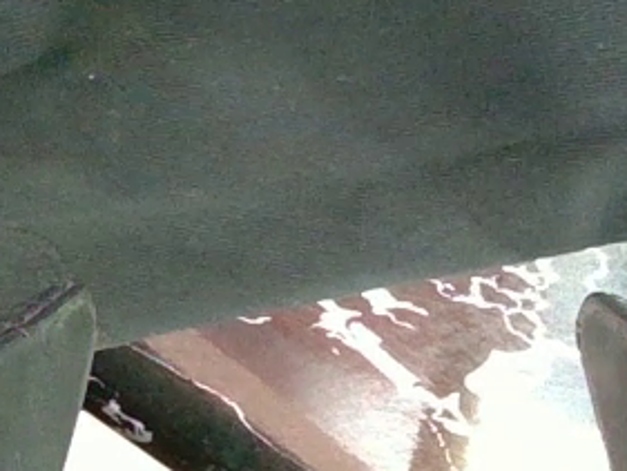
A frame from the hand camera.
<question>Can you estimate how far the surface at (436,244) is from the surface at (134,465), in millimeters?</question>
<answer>The distance is about 136 mm.</answer>
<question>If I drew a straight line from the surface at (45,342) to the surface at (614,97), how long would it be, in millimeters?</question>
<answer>Looks like 92 mm.</answer>
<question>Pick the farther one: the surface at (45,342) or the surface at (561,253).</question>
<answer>The surface at (561,253), by depth.</answer>
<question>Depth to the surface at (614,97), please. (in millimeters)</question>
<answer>129 mm or so.</answer>
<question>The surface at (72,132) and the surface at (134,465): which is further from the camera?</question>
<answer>The surface at (134,465), I'd say.</answer>
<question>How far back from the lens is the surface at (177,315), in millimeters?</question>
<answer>It's roughly 196 mm from the lens.</answer>
